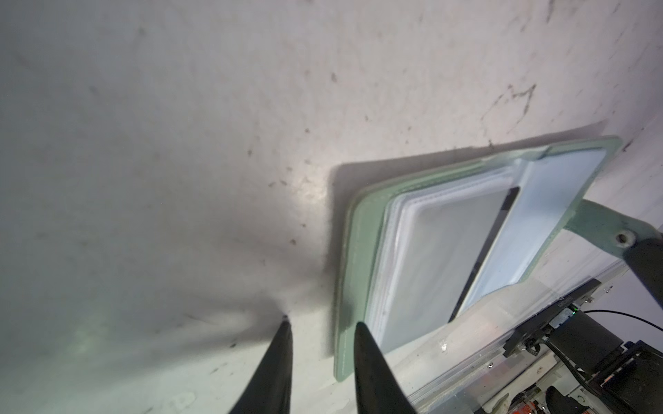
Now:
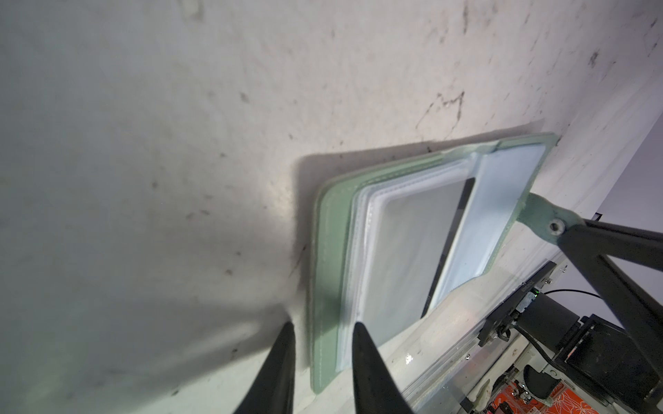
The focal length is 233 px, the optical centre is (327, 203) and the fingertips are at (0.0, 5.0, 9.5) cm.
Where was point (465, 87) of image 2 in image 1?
[538, 80]
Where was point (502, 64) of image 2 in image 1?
[581, 57]
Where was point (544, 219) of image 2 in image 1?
[608, 230]
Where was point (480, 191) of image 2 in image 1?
[522, 200]
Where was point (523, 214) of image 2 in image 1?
[573, 223]
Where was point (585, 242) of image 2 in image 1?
[658, 257]
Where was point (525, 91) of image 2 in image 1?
[600, 88]
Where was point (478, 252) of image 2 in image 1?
[515, 260]
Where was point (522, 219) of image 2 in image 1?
[572, 228]
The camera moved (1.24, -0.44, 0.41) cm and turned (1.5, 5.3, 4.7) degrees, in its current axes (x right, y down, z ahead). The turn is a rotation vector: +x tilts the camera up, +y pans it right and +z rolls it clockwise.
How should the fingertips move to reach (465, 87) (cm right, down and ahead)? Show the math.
In image 1: (538, 80)
Lens distortion: small
Without the rotation = (538, 80) rotated by (-1.5, -5.3, -4.7) degrees = (490, 82)
Shift in x = 490 − 465 = 25 px
Pixels from centre = 490 − 327 = 163 px
Depth = (focal length × move right − pixels from centre × move ahead) / shift = (233 × 1.24 − 163 × 0.41) / 25 = (288.92 − 66.83) / 25 = 222.09 / 25 = 8.9 cm
Right of the camera ≈ 5.3 cm
Down from the camera ≈ -4.2 cm
From the fingertips = (right, down, depth) − fingertips = (5.3, -4.2, 8.9) − (0.0, 5.0, 9.5) = (5.3, -9.2, -0.6) cm
Would closing now pinch that exact spot? no
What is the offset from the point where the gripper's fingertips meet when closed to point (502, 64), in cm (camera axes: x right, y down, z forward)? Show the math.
In image 1: (581, 57)
Lens distortion: small
Without the rotation = (581, 57) rotated by (-1.5, -5.3, -4.7) degrees = (524, 60)
Shift in x = 524 − 502 = 22 px
Pixels from centre = 524 − 327 = 197 px
Depth = (focal length × move right − pixels from centre × move ahead) / shift = (233 × 1.24 − 197 × 0.41) / 22 = (288.92 − 80.77) / 22 = 208.15 / 22 = 9.5 cm
Right of the camera ≈ 7.2 cm
Down from the camera ≈ -5.3 cm
From the fingertips = (right, down, depth) − fingertips = (7.2, -5.3, 9.5) − (0.0, 5.0, 9.5) = (7.2, -10.3, 0.0) cm
Would closing now pinch that exact spot? no
